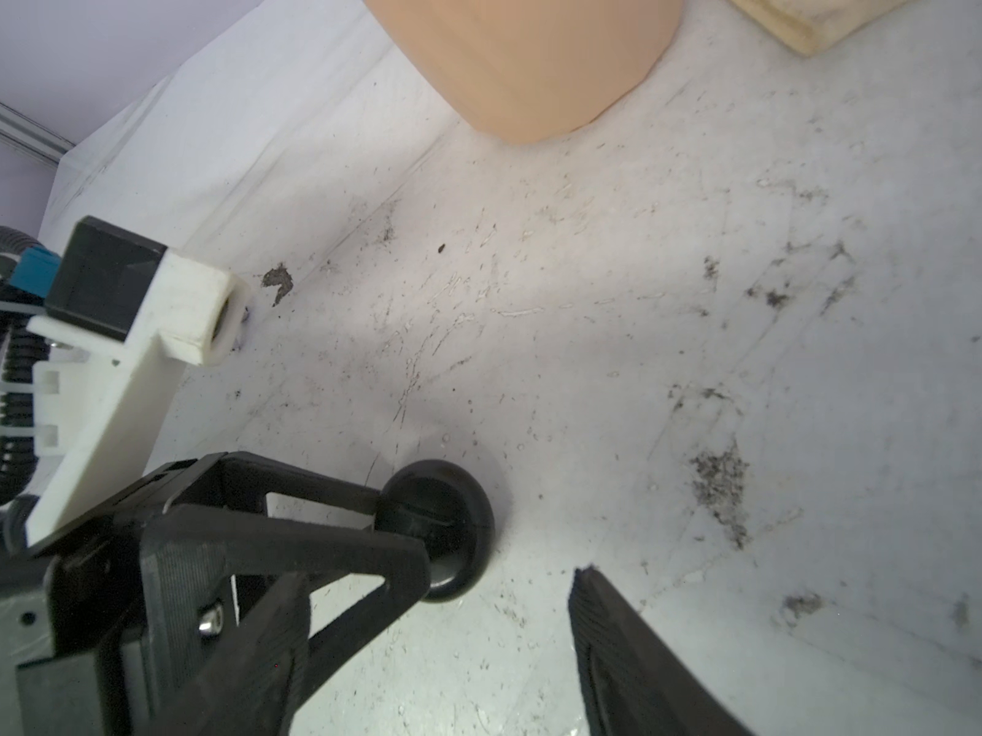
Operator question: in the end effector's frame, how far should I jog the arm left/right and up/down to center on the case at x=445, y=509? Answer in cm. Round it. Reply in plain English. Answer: The alignment correction needed for the case at x=445, y=509 in the gripper frame is 1 cm right and 3 cm down.
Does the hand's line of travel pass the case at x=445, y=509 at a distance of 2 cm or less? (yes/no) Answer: No
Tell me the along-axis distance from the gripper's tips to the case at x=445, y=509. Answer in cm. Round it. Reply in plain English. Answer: In the gripper's forward direction, the gap from the tips to the case at x=445, y=509 measures 5 cm.
